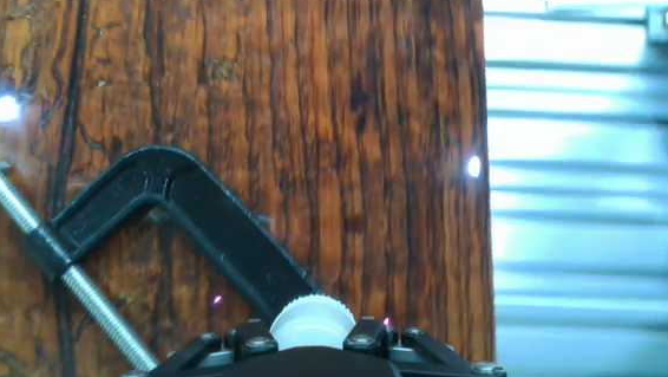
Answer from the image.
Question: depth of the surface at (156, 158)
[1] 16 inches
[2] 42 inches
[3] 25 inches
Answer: 1

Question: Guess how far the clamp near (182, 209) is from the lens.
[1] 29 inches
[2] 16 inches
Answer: 2

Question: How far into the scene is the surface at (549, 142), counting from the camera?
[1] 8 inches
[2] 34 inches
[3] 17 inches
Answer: 3

